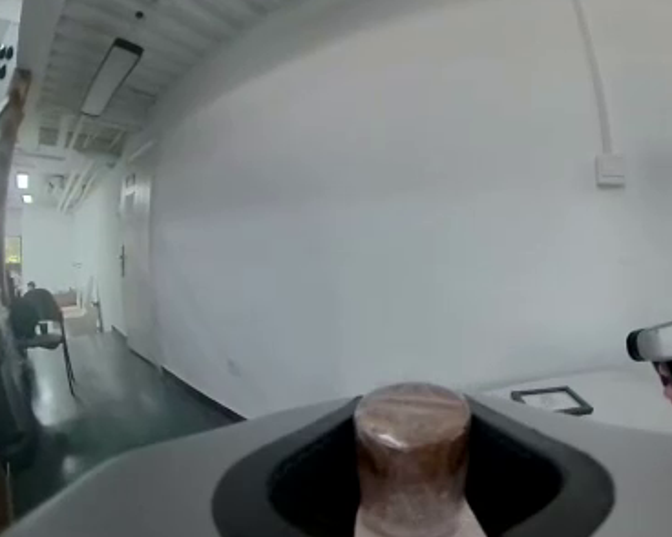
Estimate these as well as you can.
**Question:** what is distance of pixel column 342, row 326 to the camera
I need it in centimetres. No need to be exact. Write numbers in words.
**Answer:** One hundred fifteen centimetres.

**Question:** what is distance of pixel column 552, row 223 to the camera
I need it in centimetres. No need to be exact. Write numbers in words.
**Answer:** Sixty-five centimetres.

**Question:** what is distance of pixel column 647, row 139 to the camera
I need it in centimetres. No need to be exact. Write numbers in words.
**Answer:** Forty-four centimetres.

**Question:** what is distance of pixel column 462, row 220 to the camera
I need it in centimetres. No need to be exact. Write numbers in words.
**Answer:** Eighty-two centimetres.

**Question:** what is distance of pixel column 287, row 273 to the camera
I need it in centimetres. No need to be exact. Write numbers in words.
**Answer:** One hundred thirty-three centimetres.

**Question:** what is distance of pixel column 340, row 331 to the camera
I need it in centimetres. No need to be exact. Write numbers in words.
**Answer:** One hundred fifteen centimetres.

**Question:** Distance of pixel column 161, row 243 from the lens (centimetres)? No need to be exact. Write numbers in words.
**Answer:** Two hundred twenty-nine centimetres.

